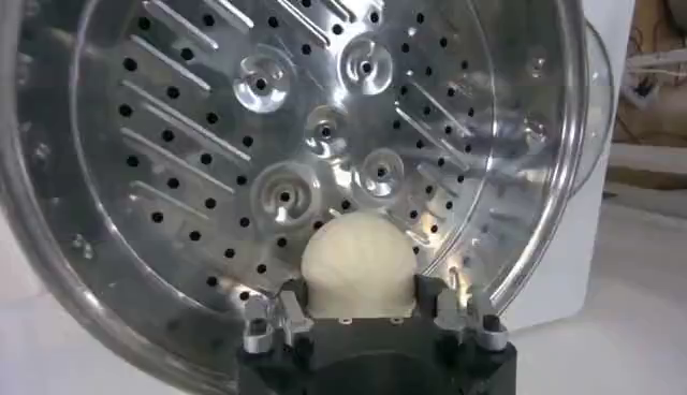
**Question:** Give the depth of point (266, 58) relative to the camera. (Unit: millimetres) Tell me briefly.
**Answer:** Estimated at 213 millimeters.

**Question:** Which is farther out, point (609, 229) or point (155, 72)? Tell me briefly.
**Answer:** Probably point (609, 229).

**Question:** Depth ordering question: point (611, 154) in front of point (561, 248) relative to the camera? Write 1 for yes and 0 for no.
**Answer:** 0

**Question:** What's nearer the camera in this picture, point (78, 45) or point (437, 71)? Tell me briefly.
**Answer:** The closer one is point (78, 45).

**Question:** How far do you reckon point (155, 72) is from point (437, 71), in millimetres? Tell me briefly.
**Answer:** Straight line: 187 millimeters.

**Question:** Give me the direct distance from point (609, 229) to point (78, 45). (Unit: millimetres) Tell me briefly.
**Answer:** It comes to 1270 millimeters.

